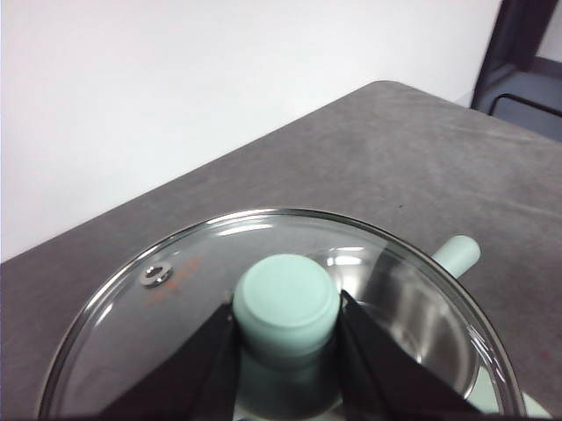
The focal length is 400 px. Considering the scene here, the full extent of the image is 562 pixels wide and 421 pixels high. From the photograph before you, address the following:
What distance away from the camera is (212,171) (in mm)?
650

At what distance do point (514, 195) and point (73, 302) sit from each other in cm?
63.6

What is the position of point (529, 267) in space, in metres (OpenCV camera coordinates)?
(0.314, 0.073, 0.520)

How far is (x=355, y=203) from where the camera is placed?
60.2 cm

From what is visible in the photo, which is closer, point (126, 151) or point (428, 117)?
point (126, 151)

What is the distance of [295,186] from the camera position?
2.064 ft

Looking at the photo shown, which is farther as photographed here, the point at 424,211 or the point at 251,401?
the point at 424,211

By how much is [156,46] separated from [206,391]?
1.703 feet

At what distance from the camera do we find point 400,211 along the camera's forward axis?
593 mm

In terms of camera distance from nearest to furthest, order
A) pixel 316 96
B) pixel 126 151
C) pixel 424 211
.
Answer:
pixel 126 151 < pixel 424 211 < pixel 316 96

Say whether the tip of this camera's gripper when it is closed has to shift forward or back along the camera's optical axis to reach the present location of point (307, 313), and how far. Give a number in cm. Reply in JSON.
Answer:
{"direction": "back", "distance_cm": 2.2}

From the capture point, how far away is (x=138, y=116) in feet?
1.77

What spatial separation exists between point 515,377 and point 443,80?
116.9cm

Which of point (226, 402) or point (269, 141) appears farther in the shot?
point (269, 141)

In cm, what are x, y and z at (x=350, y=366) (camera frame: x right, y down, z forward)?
(1.4, 3.5, 9.0)

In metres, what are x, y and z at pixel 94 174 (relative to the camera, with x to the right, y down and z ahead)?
(-0.259, -0.050, 0.539)

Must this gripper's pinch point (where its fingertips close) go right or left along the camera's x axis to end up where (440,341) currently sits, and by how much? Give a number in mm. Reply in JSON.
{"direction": "right", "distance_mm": 61}

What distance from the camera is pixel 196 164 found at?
655 millimetres

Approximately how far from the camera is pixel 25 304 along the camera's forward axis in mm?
460

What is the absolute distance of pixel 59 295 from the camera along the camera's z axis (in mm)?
469

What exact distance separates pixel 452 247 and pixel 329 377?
1.008ft

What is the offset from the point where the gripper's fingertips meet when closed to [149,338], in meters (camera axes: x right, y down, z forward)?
(-0.054, 0.019, 0.030)

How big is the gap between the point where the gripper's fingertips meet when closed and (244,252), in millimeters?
60

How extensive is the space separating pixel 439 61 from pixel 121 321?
1.13 meters

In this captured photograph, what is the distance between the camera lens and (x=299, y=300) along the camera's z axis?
10.4cm

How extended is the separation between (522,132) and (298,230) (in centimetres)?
74.4

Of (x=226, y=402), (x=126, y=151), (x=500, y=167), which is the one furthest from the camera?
(x=500, y=167)
